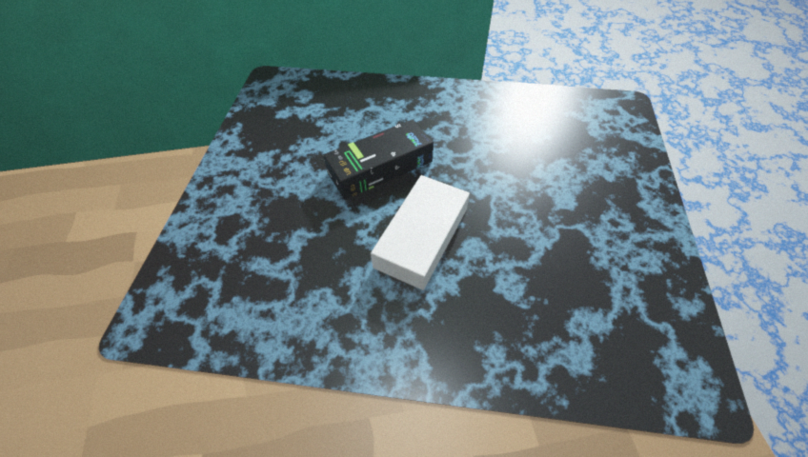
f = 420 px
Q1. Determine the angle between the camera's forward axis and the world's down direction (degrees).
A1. 35

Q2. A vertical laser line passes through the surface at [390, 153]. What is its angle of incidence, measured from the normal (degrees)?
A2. 1

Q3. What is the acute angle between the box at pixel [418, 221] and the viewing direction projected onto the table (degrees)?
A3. 28

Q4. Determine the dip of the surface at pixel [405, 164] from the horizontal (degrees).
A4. 90

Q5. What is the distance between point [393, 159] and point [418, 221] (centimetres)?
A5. 8.6

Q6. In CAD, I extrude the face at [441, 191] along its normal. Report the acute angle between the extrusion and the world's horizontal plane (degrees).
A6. 90

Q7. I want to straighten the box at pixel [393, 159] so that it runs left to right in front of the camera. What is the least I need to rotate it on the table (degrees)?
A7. 30

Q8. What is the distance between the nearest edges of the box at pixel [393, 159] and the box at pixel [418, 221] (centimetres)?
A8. 3.3

